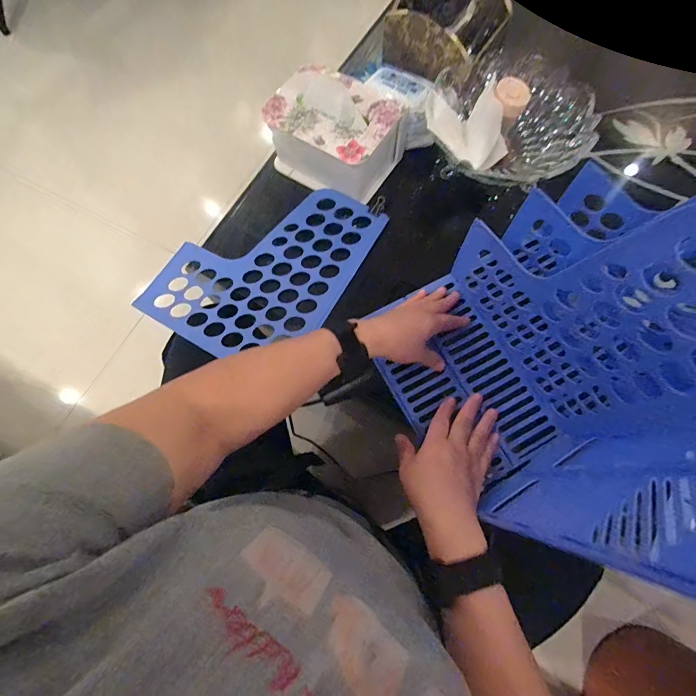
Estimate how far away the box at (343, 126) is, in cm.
52.8
